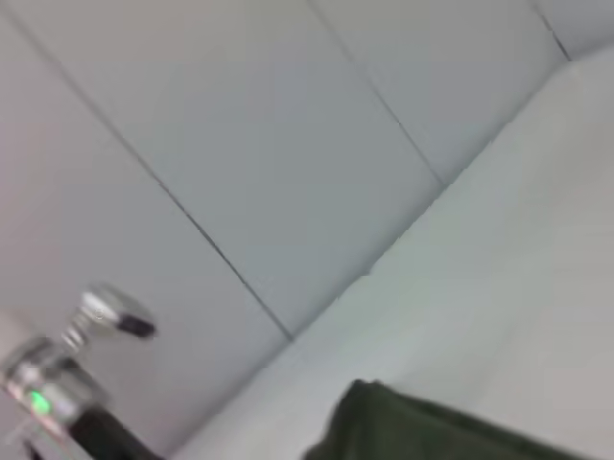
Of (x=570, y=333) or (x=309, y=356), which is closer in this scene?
(x=570, y=333)

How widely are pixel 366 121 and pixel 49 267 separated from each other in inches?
21.93

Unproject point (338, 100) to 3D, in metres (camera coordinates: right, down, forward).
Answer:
(0.044, -0.228, 0.997)

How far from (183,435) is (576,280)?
0.594 meters

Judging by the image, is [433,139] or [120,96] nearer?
[120,96]

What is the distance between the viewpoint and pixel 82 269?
0.826 metres

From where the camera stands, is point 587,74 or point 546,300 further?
point 587,74

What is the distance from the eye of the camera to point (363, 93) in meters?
1.017

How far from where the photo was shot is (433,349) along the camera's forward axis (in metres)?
0.614

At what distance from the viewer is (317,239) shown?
96.6cm

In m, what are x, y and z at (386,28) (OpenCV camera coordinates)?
(0.131, -0.365, 1.042)

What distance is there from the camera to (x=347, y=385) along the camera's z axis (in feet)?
2.204

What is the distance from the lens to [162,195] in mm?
874

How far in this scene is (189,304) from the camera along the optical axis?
2.884 ft

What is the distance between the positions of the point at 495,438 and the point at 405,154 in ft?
2.189

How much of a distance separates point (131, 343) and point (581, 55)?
938 mm

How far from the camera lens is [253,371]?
0.911 m
